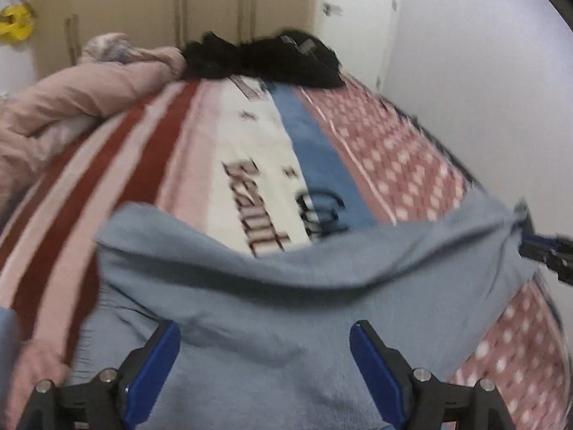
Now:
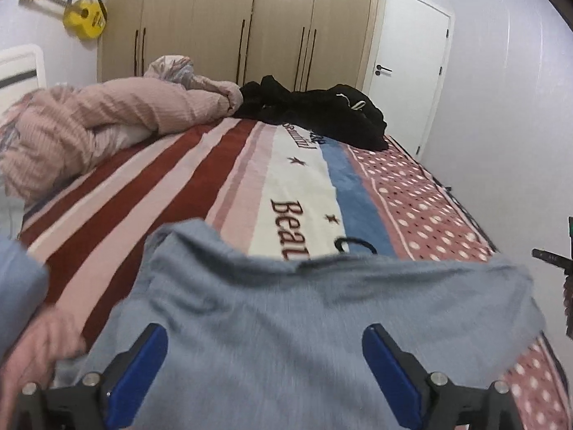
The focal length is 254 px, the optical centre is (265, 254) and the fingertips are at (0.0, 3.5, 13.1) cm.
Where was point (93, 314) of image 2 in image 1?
[69, 333]
